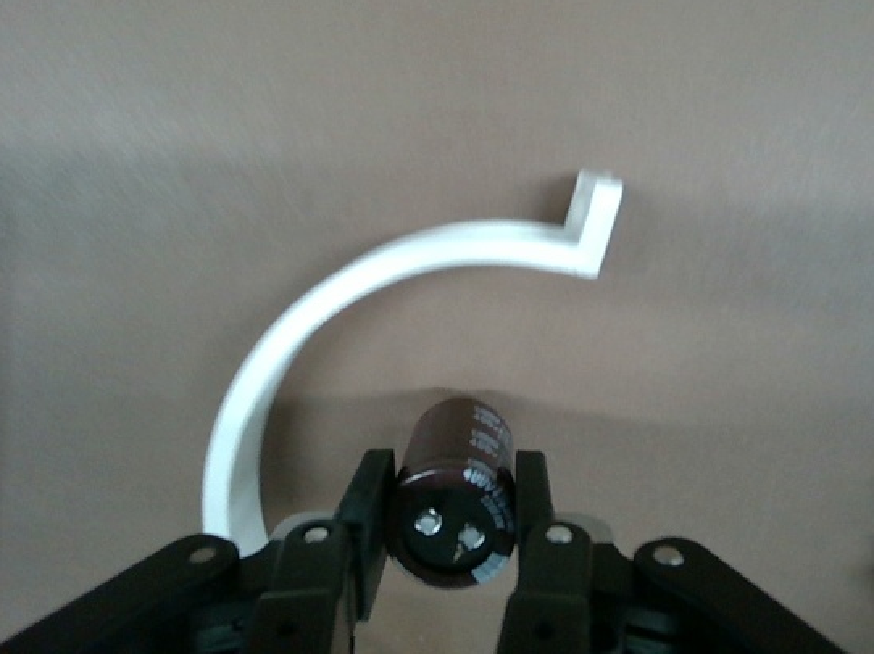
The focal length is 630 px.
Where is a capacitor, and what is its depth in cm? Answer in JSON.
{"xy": [455, 484], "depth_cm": 14.3}
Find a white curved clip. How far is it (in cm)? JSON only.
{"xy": [342, 292], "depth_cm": 16.0}
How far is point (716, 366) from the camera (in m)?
0.19
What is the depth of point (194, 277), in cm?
18.1
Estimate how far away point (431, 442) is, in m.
0.16
